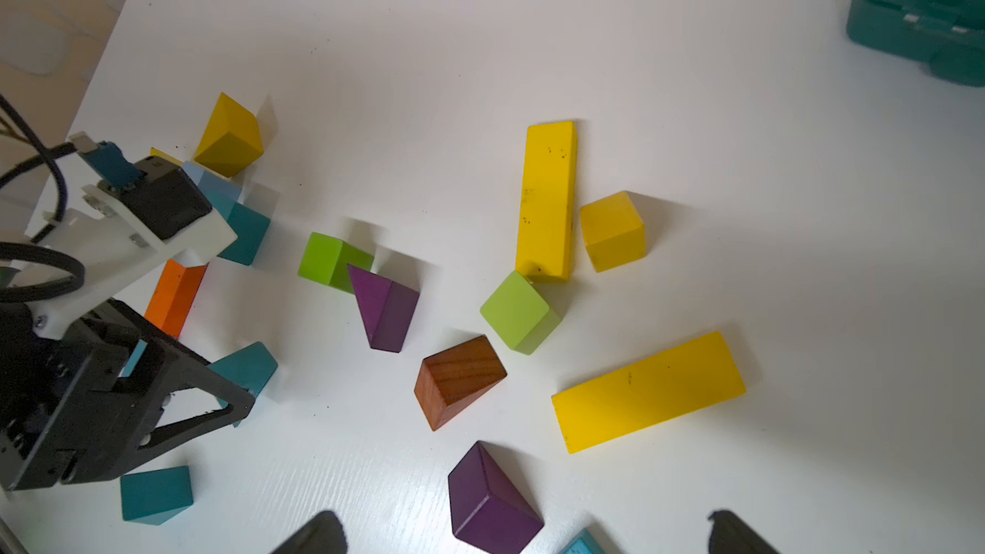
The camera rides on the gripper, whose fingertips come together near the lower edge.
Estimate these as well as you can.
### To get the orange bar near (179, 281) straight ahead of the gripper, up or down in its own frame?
Down

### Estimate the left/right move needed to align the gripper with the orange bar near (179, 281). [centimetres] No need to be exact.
Left by 29 centimetres

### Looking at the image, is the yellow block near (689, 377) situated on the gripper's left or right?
Right

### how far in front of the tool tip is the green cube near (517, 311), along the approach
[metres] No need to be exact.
Approx. 0.12 metres

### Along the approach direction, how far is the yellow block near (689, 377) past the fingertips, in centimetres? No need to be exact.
Approx. 9 centimetres

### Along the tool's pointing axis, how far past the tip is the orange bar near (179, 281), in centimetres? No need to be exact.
Approx. 23 centimetres

